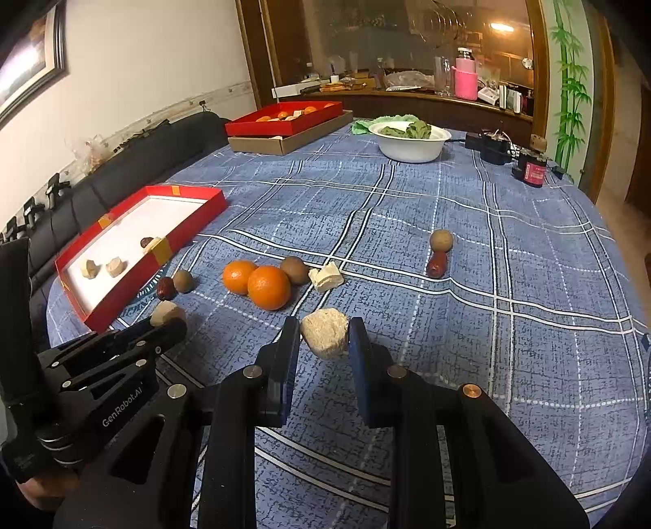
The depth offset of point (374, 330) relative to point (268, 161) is -11.1 in.
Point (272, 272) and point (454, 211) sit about 8.8 in from each other.
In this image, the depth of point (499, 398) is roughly 4.4 in.
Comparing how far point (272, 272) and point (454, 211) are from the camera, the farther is point (454, 211).
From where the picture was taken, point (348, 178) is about 14.1 in away.
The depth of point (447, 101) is 23.7 in.
